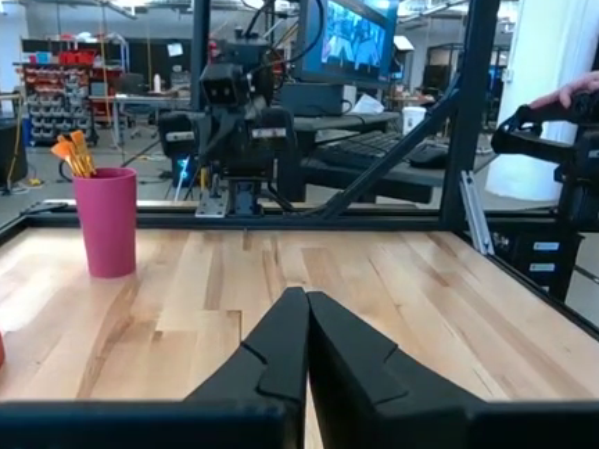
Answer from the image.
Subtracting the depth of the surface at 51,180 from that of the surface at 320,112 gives -6.9 ft.
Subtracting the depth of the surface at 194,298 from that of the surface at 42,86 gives 9.7 ft.
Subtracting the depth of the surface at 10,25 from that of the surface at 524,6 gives -2.9 ft.
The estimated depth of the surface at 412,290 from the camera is 1.5 ft.
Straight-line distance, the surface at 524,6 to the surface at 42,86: 11.0 ft.
